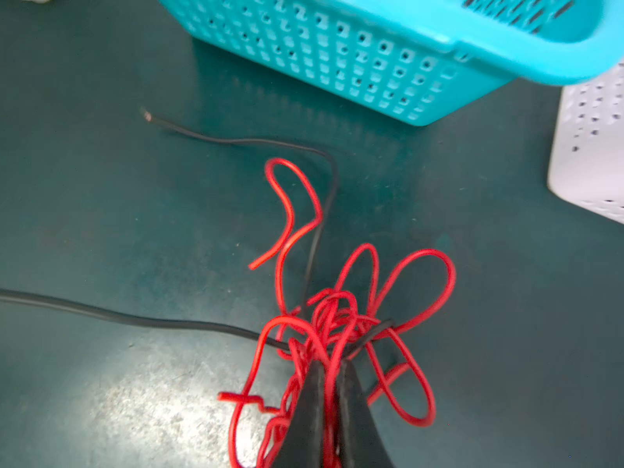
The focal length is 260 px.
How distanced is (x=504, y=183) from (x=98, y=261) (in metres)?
0.28

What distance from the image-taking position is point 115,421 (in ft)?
0.52

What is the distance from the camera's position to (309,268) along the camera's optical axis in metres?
0.17

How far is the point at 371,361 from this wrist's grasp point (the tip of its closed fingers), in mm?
81

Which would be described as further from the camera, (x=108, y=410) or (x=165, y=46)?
(x=165, y=46)

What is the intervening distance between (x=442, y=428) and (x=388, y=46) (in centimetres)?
20.3

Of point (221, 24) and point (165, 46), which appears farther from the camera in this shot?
point (165, 46)

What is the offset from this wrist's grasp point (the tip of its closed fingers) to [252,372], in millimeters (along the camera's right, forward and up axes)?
(-37, 49, -21)

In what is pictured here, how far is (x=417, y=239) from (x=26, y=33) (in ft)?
0.99

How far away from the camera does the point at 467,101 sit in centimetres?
13.0

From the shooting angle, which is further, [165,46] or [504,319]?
[165,46]

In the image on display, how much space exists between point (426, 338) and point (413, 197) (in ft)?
0.29

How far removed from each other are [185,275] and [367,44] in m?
0.16

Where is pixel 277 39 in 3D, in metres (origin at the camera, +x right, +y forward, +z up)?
(-0.019, 0.147, 0.103)

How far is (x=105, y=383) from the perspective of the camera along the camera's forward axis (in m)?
0.16

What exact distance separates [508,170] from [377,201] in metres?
0.10

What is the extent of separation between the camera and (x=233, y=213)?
0.18 metres

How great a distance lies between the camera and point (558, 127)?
178mm

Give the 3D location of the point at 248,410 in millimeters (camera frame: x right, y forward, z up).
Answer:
(-37, 160, -97)

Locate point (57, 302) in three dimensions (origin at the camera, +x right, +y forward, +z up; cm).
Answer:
(-15.0, 16.9, -3.7)

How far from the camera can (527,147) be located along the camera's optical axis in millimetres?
188

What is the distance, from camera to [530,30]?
0.12m

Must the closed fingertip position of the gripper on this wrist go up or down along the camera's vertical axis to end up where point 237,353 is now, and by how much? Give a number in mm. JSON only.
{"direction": "down", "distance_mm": 20}

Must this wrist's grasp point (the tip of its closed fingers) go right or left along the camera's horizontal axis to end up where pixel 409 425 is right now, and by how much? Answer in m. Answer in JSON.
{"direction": "right", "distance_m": 0.054}

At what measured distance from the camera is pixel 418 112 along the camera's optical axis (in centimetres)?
16.0
